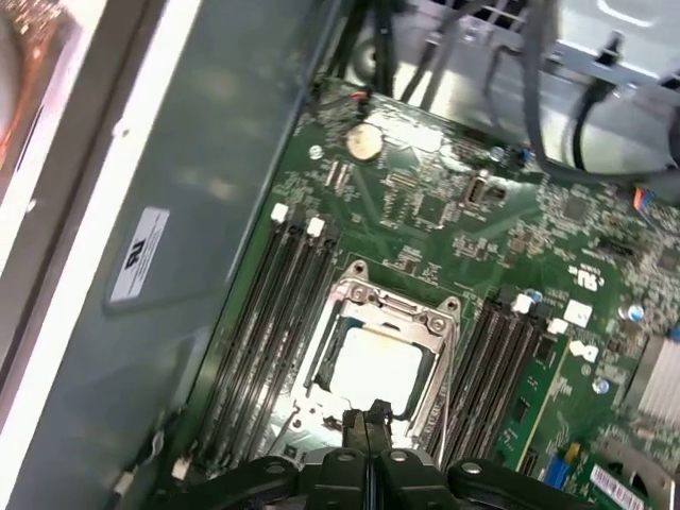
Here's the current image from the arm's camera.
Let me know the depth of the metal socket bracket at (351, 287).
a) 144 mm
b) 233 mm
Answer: b)
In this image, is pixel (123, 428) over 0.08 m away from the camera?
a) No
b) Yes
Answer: b)
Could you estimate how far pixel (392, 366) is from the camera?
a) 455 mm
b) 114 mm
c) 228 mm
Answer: c)
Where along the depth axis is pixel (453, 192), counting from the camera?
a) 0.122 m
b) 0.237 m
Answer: b)
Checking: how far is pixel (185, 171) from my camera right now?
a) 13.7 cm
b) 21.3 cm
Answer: a)
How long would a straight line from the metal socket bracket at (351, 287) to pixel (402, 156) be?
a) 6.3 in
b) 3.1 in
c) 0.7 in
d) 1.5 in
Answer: b)
